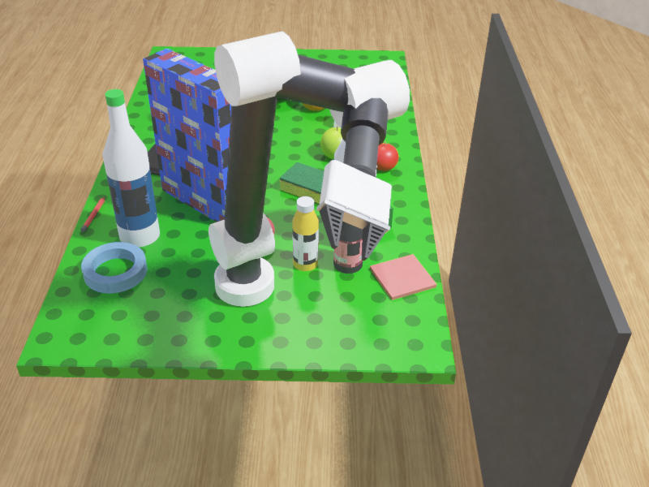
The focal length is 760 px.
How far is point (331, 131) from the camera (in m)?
1.625
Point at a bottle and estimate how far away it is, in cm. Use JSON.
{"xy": [349, 250], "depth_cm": 133.4}
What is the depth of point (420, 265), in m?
1.377
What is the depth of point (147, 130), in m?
1.739
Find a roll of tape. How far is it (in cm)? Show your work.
Pixel: (117, 280)
Opposite edges: (84, 275), (145, 259)
Size in pixels = sqrt((145 - 84)^2 + (275 - 259)^2) = 63 px
Real size: about 10.8 cm
Distance from the camera = focal length * real size / size in pixels = 760 * 10.8 / 63 = 130.3 cm
